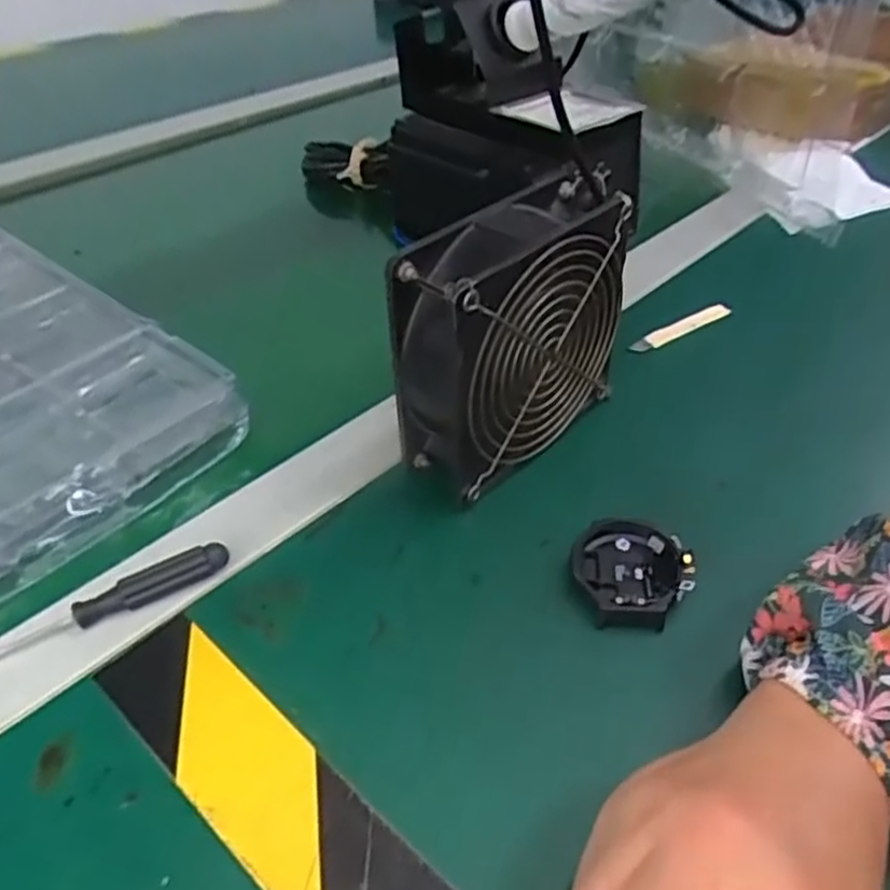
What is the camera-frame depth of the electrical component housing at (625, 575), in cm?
33.8
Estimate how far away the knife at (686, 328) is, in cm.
48.4
